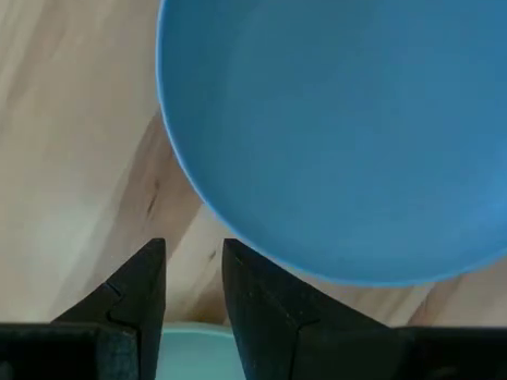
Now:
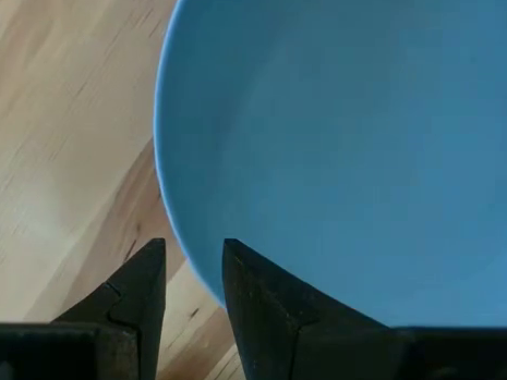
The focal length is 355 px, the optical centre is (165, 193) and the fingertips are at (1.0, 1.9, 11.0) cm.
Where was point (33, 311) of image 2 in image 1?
[67, 284]
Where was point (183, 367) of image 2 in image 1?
[209, 306]
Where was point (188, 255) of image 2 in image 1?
[204, 199]
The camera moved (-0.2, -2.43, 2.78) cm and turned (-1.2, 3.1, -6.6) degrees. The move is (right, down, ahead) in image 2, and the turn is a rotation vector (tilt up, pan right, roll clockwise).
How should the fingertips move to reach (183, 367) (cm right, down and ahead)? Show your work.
Same point in image 1: (209, 306)
Lens distortion: small
Corrected for the turn = (209, 306) rotated by (1.2, -3.1, 6.6) degrees = (177, 301)
Parallax in y = 301 - 367 = -66 px
Pixels from centre = 301 - 193 = 108 px
Depth = (focal length * move down - pixels from centre * move ahead) / parallax = (355 * (-2.43) - 108 * 2.78) / (-66) = (-862.65 - 300.24) / (-66) = -1162.89 / (-66) = 17.6 cm
Right of the camera = (x - centre x) * depth / focal length = (183 - 165) * 17.6 / 355 = 0.9 cm
Down from the camera = (y - centre y) * depth / focal length = (367 - 193) * 17.6 / 355 = 8.6 cm
Offset = (right, down, depth) - fingertips = (0.9, 8.6, 17.6) - (1.0, 1.9, 11.0) = (-0.1, 6.7, 6.6) cm
Between the fingers? no
